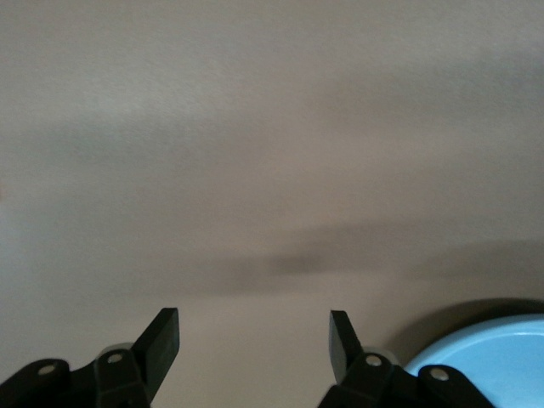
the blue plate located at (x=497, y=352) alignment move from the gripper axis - Right by 0.157m, then down by 0.037m.
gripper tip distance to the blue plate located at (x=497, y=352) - 0.168m.
